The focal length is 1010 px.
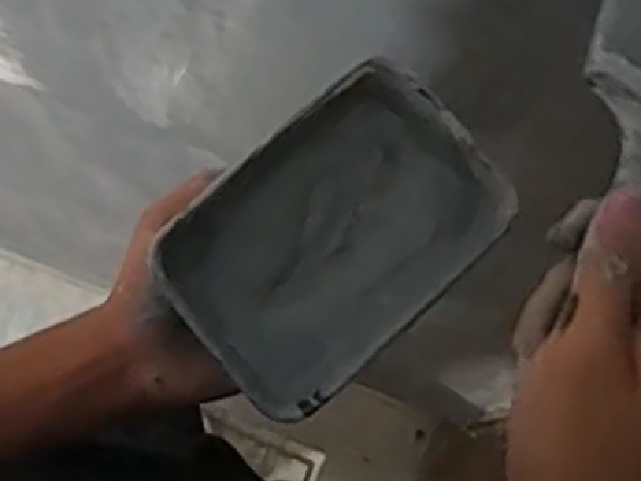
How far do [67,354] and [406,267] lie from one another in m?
0.184

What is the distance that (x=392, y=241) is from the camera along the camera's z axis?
54.5 cm

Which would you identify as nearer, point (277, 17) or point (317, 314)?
point (317, 314)

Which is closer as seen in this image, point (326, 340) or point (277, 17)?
point (326, 340)

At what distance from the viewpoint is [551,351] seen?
1.224ft

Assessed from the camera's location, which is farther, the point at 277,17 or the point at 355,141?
the point at 277,17

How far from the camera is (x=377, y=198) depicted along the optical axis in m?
0.548

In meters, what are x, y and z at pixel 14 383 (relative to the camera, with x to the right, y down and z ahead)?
(-0.157, 0.073, 0.512)

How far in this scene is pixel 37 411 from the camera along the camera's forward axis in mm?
512

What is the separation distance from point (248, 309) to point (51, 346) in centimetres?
10.5

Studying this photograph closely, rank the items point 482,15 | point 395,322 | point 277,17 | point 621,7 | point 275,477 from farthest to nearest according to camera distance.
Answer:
point 275,477 > point 277,17 > point 482,15 > point 395,322 > point 621,7

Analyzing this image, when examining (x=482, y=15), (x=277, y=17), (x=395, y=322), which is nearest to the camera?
(x=395, y=322)

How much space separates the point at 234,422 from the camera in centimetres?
160.2

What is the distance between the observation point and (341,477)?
7.777 ft

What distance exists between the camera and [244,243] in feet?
1.763

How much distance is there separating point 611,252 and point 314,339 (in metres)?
0.196

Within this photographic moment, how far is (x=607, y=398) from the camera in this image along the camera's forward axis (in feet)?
1.204

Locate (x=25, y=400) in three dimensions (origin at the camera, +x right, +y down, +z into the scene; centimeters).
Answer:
(-15.1, 8.2, 51.1)

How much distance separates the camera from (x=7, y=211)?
1961 millimetres

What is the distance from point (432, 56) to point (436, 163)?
0.285 ft

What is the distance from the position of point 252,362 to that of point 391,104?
0.156 meters

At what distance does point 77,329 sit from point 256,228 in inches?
4.27

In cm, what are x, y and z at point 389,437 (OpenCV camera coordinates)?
(15.4, 44.4, 231.0)
